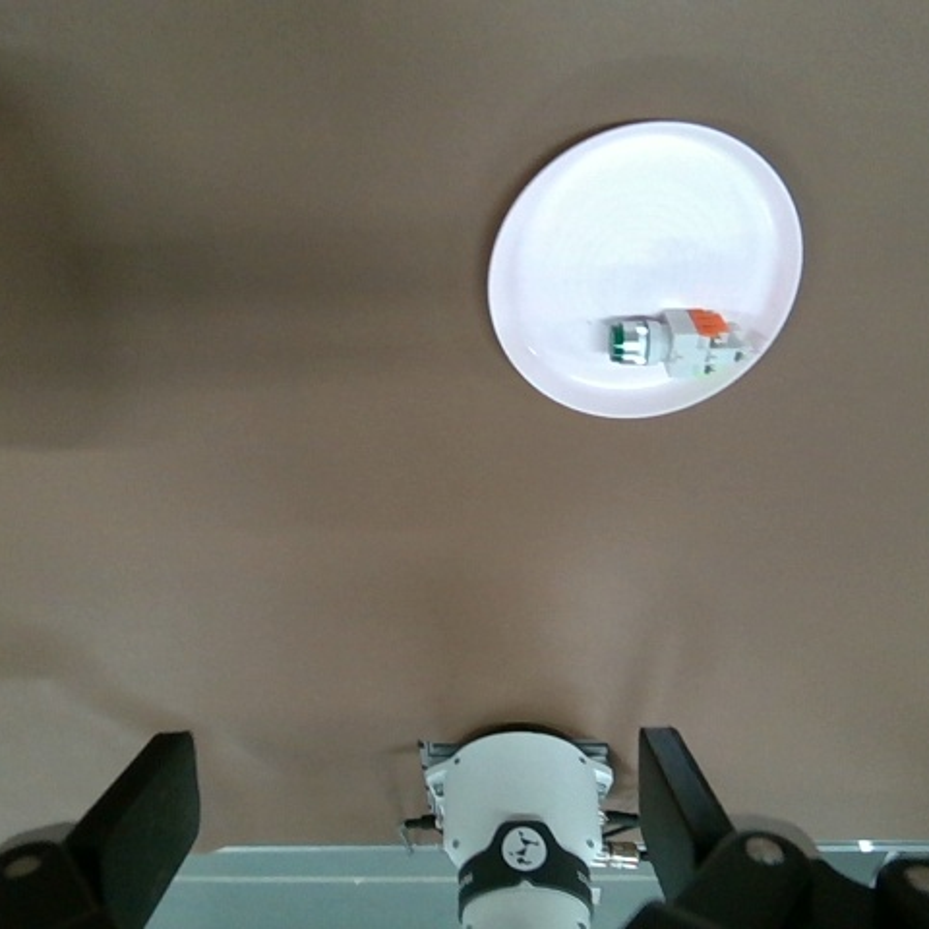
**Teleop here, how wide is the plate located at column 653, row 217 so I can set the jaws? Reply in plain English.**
That'd be about 0.19 meters.

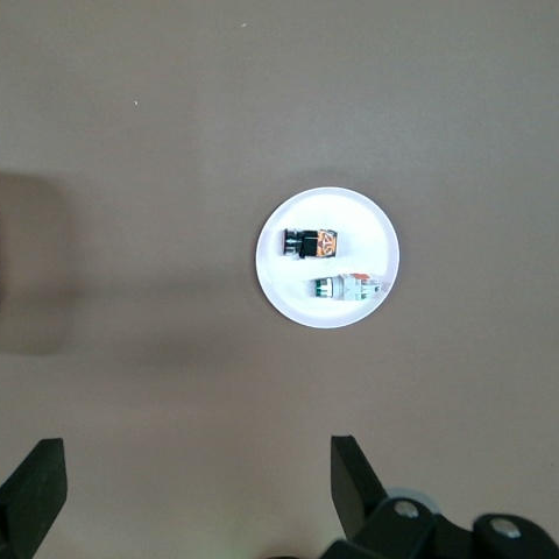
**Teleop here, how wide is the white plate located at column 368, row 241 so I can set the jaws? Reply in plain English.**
That'd be about 0.19 meters.

